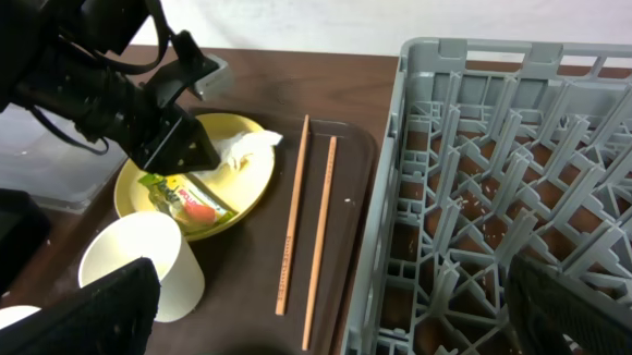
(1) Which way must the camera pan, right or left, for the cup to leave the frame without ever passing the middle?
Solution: right
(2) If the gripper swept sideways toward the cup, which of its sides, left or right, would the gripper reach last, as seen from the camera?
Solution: left
